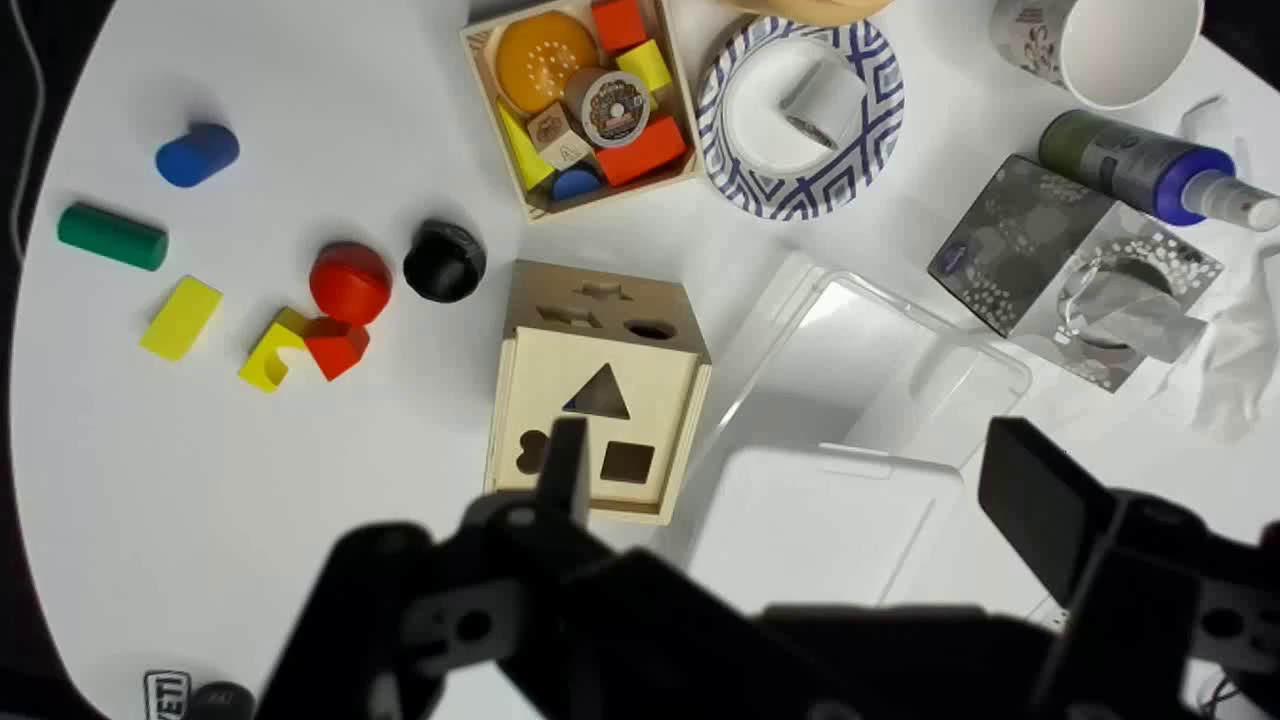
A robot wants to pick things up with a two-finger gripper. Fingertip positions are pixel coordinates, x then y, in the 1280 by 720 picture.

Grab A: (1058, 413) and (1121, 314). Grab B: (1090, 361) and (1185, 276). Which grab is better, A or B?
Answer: B

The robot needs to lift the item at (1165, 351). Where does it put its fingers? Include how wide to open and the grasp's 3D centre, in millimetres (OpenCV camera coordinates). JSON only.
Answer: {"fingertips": [[1098, 353], [1171, 277]], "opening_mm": 67, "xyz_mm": [343, -32, 516]}

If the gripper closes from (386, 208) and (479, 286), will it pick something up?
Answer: No

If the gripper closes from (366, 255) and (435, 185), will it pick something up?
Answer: No

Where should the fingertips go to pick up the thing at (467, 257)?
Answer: [[414, 299], [473, 212]]

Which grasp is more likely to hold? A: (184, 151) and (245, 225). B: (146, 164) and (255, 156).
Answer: B

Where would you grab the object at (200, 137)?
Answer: [[173, 120], [225, 186]]

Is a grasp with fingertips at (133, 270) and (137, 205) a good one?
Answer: Yes

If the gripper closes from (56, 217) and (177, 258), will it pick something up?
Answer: Yes

